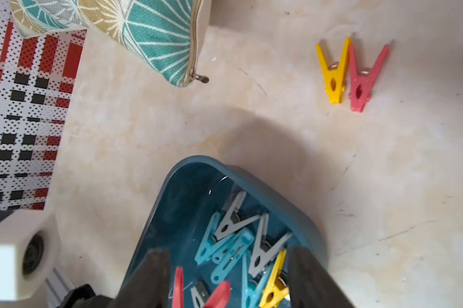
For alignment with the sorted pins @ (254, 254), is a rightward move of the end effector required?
yes

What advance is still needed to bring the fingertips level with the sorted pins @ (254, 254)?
11.2 cm in the pointing direction.

